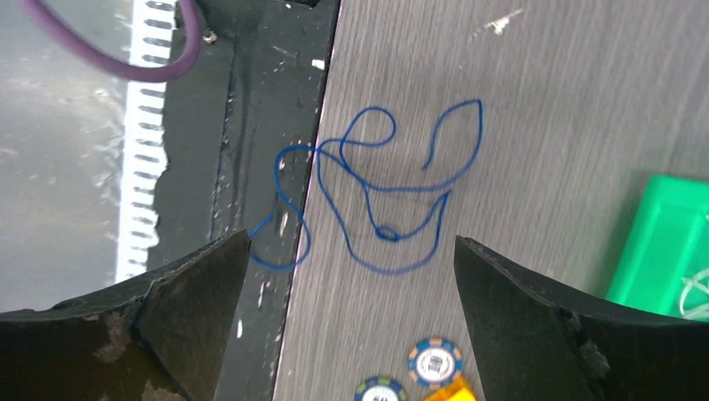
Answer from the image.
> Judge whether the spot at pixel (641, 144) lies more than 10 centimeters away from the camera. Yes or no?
Yes
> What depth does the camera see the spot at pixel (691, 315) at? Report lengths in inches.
About 9.6 inches
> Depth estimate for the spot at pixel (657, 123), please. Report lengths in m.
About 0.226 meters
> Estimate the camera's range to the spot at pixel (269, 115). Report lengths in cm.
About 23.8 centimeters
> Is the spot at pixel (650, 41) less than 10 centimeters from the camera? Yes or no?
No
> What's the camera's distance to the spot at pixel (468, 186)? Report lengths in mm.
About 240 millimeters
